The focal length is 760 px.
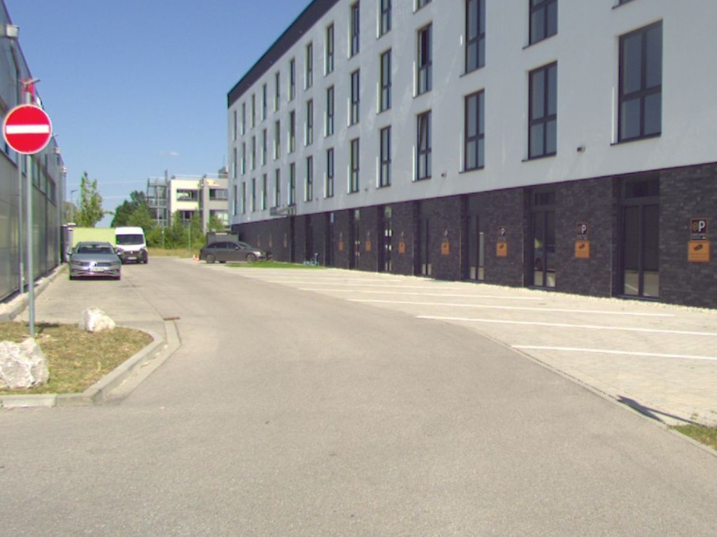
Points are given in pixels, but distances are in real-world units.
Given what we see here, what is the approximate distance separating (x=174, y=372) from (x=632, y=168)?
12275mm

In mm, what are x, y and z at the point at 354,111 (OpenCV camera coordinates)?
(-143, -7266, 36026)

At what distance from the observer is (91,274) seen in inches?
1169

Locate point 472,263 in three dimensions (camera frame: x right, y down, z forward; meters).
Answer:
(3.77, -0.15, 24.62)

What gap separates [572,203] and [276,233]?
112 ft

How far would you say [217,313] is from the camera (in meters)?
15.8

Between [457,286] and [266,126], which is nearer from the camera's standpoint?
[457,286]

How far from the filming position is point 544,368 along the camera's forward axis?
8.12 meters

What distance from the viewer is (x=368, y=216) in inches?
1329

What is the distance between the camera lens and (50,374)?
7.57m

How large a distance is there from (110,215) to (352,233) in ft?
93.0

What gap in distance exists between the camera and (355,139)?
3606cm

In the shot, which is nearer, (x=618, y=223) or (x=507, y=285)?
(x=618, y=223)

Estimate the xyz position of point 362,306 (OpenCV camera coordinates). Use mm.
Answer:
(121, 794, 16533)

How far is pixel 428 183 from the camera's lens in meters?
27.6

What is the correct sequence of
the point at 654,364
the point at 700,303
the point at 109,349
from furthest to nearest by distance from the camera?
1. the point at 700,303
2. the point at 109,349
3. the point at 654,364

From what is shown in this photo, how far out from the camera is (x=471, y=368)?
820cm

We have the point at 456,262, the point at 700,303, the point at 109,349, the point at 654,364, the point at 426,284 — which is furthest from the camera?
the point at 456,262

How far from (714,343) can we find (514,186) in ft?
41.4

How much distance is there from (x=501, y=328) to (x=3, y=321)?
805 centimetres

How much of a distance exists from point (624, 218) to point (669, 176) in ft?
7.23

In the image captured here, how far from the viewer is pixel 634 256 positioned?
17463mm

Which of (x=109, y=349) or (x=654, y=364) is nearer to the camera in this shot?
(x=654, y=364)
